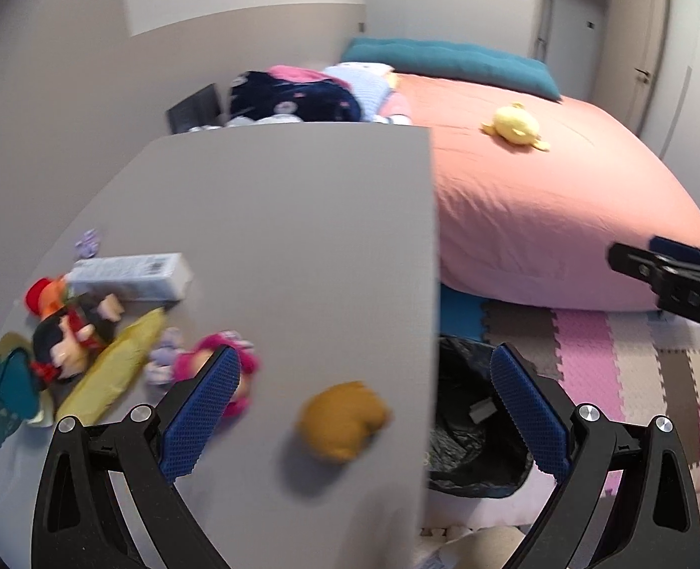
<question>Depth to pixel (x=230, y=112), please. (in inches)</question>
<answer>23.2 in</answer>
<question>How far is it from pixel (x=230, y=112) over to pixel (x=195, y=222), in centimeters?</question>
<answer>46.8 cm</answer>
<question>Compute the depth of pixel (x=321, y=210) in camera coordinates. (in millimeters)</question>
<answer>275 mm</answer>
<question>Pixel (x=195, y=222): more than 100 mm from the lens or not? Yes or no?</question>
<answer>Yes</answer>
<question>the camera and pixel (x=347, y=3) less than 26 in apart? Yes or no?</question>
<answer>No</answer>
